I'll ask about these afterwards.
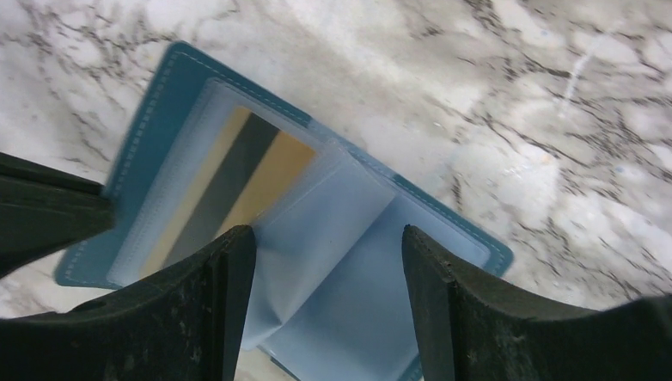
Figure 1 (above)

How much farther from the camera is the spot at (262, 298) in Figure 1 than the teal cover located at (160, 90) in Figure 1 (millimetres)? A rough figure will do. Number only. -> 32
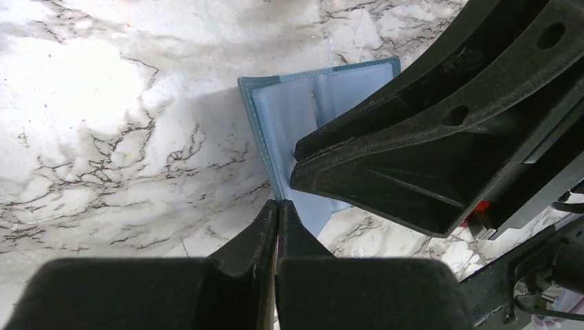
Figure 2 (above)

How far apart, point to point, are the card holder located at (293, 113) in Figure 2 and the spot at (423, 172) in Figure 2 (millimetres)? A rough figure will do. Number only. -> 72
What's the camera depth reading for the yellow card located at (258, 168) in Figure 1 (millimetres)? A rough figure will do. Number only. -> 141
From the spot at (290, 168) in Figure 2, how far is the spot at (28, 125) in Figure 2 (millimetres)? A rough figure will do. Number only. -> 125
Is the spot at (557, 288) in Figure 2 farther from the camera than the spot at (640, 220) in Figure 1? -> yep
